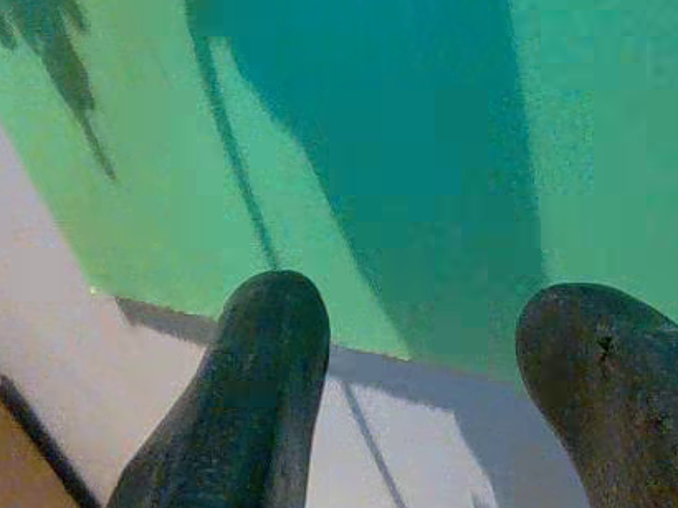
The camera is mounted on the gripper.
Please report the distance between the lens and the spot at pixel x=629, y=232.
19.3 cm

Please report the distance between the lens and the spot at pixel x=500, y=113.
19.9 cm

Please report the distance between the lens and the spot at pixel x=574, y=22.
17.2 cm

Please report the distance between the lens and the spot at pixel x=323, y=204.
26.7 cm

Please report the distance between the lens and the spot at pixel x=589, y=262.
20.6 cm

Please report the distance between the lens and the spot at pixel x=303, y=105.
24.5 cm

Quick check: how far is the spot at pixel x=318, y=131 from the spot at pixel x=323, y=204?
3.2 cm

